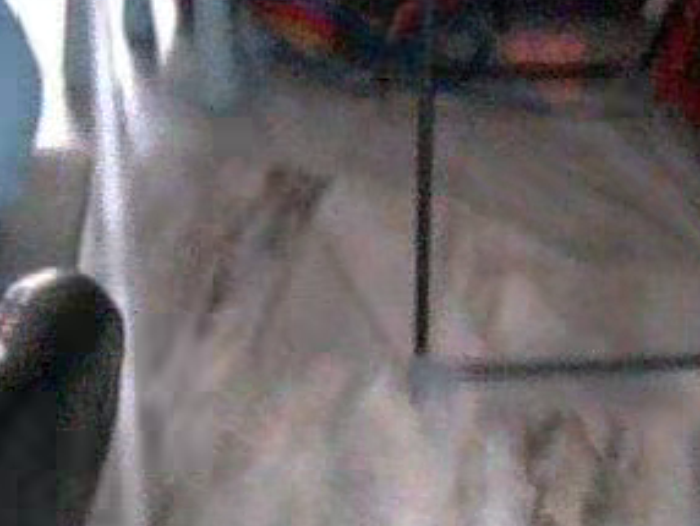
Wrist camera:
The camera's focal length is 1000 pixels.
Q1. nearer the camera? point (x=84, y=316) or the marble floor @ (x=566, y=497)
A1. Point (x=84, y=316).

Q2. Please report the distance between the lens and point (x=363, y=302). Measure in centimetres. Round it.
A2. 132 cm.

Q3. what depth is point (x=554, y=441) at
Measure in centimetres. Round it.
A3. 115 cm.

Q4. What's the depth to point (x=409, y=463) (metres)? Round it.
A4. 1.11 m.

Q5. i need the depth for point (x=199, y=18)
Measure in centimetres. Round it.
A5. 160 cm.

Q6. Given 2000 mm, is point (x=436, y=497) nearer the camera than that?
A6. Yes.

